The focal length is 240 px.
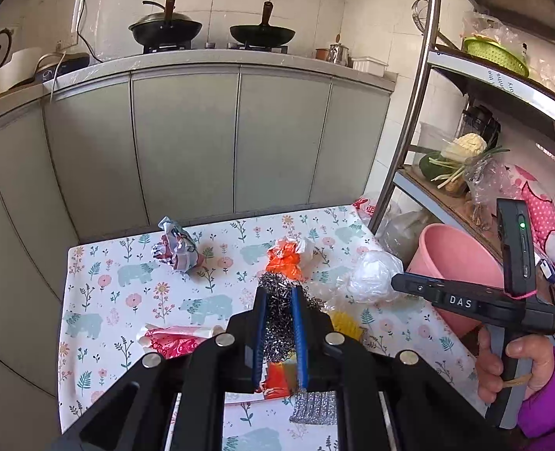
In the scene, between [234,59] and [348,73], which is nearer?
[234,59]

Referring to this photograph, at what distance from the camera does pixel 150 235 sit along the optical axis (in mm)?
333

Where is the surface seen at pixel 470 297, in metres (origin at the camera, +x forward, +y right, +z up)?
(0.130, 0.144, -0.052)

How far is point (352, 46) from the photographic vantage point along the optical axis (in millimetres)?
1134

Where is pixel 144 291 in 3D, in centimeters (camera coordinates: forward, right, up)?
(26.8, -17.1, -8.3)

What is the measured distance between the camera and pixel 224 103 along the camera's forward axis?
79.5cm

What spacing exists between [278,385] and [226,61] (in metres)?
0.897

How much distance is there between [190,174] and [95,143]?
1.388 feet

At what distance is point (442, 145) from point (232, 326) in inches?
26.44

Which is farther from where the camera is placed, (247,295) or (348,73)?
(348,73)

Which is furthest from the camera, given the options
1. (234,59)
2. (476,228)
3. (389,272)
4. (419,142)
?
(234,59)

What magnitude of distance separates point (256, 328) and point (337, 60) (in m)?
1.386

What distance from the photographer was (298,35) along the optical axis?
1148mm

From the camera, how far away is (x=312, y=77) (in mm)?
839

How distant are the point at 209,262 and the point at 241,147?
713 mm

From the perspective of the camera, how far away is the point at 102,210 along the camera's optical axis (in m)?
0.826

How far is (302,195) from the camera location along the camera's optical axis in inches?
47.78

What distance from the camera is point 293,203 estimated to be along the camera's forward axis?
1.225m

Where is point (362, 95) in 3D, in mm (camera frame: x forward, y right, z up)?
(963, 395, 615)

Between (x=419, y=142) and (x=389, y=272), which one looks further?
(x=419, y=142)

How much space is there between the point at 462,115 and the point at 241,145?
2.803ft

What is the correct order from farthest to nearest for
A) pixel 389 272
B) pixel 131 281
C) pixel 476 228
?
pixel 476 228 → pixel 131 281 → pixel 389 272

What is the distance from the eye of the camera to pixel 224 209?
3.581 feet
